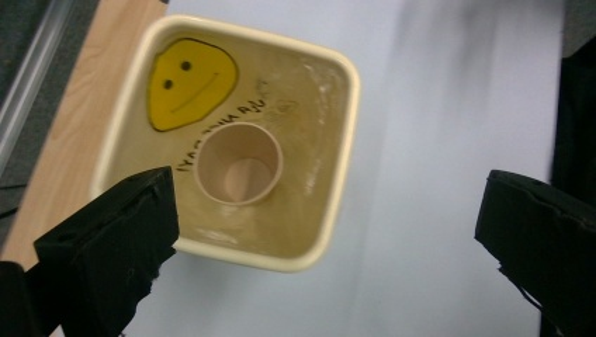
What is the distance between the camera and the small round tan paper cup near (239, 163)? The depth is 33.7 cm.
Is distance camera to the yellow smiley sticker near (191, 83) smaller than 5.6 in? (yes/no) no
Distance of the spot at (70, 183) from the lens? Roughly 35.3 cm.
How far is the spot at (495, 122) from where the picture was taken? It's roughly 36.9 cm from the lens.
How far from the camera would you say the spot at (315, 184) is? Depth: 22.4 cm.
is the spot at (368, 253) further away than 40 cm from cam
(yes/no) no
